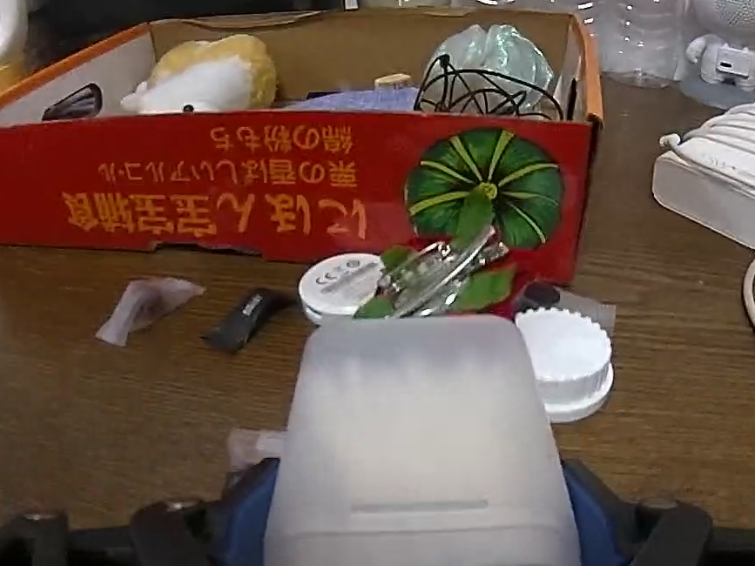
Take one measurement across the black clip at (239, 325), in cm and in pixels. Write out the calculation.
Actual size ≈ 3.5 cm
Endpoints: (211, 348), (283, 291)
Apparent size = √((283 - 211)² + (348 - 291)²) = 92 px
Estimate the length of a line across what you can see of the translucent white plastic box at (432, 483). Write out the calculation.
Actual size ≈ 5.3 cm
Endpoints: (276, 486), (564, 481)
Apparent size = √((564 - 276)² + (486 - 481)²) = 288 px
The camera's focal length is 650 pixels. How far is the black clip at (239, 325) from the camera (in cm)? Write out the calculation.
Depth = focal length × actual size / apparent size = 650 × 3.5 / 92 = 24.7 cm
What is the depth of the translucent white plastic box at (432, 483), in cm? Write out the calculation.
Depth = focal length × actual size / apparent size = 650 × 5.3 / 288 = 12.0 cm
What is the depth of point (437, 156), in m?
0.229
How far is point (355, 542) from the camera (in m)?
0.102
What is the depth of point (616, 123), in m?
0.416
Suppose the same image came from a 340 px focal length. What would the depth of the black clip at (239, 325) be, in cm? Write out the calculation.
Depth = focal length × actual size / apparent size = 340 × 3.5 / 92 = 12.9 cm
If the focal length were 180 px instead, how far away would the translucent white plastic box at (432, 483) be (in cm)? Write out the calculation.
Depth = focal length × actual size / apparent size = 180 × 5.3 / 288 = 3.3 cm
